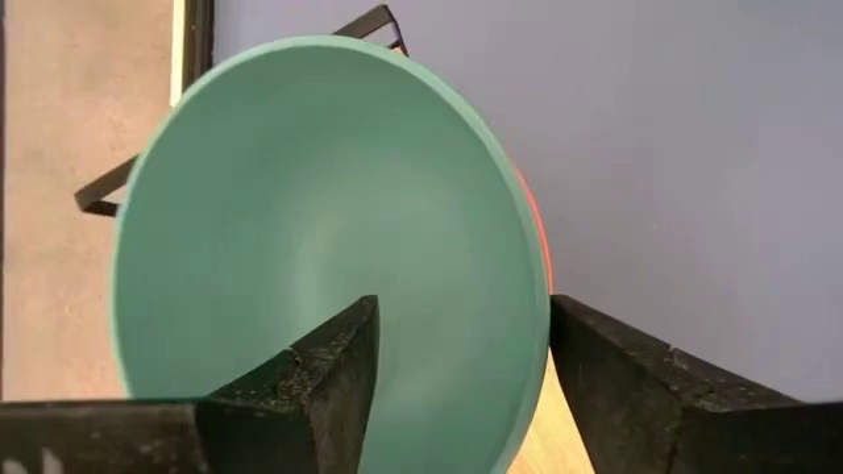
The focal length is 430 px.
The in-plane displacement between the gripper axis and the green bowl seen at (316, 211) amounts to 6 centimetres left and 1 centimetre up.
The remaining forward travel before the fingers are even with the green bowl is 7 centimetres.
